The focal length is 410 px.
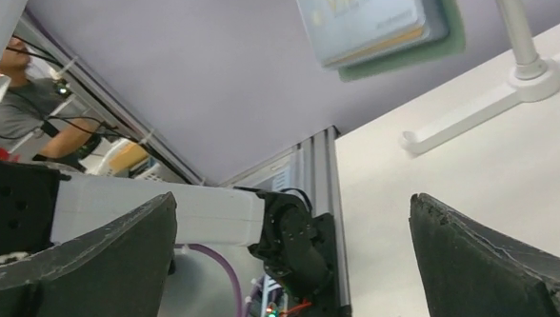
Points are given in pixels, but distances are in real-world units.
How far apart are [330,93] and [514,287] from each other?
25.64 inches

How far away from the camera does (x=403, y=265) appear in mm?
462

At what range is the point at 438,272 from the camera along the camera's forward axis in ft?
0.385

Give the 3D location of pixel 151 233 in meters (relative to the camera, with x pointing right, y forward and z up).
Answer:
(-0.038, 0.124, -0.022)

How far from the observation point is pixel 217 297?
2.032 ft

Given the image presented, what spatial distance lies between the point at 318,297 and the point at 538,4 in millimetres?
530

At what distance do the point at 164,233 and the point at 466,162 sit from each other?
17.96 inches

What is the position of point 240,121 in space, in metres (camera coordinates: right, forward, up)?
(-0.071, 0.758, 0.068)

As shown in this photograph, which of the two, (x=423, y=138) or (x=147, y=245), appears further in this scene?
(x=423, y=138)

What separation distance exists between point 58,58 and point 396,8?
618mm

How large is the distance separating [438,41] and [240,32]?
47.3 centimetres

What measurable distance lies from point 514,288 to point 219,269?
623mm

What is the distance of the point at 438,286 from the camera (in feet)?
0.386

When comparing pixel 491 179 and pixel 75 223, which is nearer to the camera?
pixel 75 223

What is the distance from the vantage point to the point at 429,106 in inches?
24.42

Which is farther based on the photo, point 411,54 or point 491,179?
point 491,179

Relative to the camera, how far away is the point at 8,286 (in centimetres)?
6.9

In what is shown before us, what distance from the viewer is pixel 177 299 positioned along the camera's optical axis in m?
0.676

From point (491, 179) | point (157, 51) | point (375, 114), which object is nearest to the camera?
point (491, 179)

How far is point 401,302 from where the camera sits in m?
0.432

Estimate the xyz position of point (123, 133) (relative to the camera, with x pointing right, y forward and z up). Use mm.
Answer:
(-280, 749, 45)

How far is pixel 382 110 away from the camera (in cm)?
72.5

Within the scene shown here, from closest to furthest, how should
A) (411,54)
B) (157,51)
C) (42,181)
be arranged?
1. (411,54)
2. (42,181)
3. (157,51)
